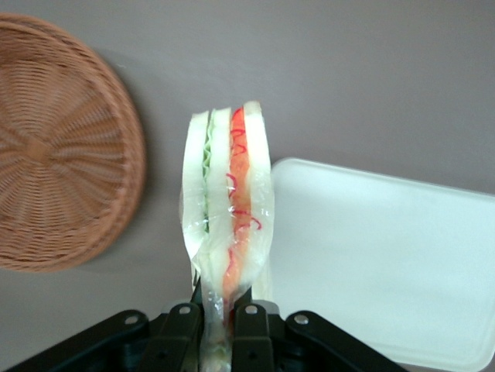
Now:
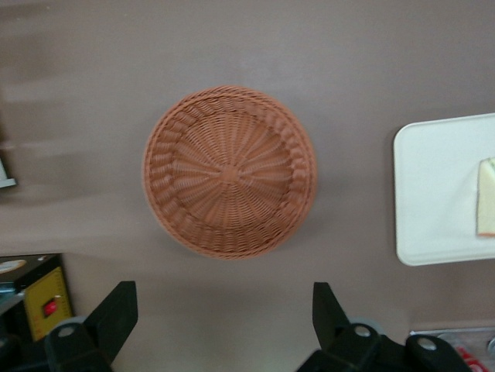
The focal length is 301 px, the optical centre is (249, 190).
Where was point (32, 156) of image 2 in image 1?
out of view
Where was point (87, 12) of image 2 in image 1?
out of view
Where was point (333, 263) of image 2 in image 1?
[158, 306]
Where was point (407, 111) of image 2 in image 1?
[294, 140]
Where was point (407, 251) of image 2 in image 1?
hidden
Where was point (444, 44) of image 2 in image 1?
[358, 68]
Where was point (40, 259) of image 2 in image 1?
out of view
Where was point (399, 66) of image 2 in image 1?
[297, 77]
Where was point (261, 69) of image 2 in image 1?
[114, 20]
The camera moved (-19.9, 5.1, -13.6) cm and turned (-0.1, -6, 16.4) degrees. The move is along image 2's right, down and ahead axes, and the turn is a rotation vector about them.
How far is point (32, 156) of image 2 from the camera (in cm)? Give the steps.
In image 1: out of view, so can't triangulate
Estimated depth ~ 57.2 cm
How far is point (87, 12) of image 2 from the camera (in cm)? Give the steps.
In image 1: out of view, so can't triangulate
Estimated depth ~ 51.6 cm
